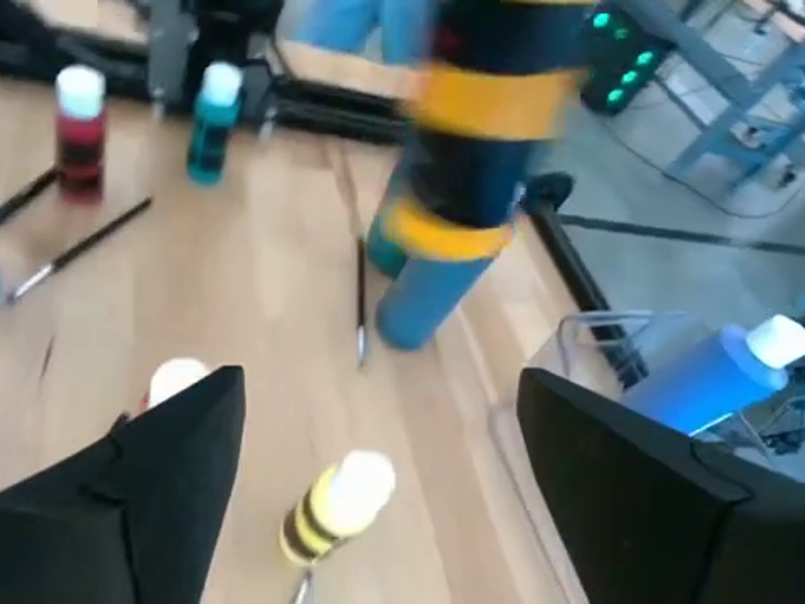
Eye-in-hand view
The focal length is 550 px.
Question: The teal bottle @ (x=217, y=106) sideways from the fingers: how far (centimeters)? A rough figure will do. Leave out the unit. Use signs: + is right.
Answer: -10

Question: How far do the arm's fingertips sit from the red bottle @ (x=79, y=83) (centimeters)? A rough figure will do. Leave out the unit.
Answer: 35

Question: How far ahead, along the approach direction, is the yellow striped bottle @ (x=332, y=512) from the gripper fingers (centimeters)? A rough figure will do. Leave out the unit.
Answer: 11

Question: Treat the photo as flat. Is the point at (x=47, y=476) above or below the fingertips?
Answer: below

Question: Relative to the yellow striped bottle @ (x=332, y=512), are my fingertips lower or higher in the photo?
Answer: higher

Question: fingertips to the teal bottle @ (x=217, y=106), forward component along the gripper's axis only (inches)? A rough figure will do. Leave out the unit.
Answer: 14

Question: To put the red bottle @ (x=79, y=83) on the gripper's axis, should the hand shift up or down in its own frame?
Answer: up

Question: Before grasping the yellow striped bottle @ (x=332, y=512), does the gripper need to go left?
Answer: yes

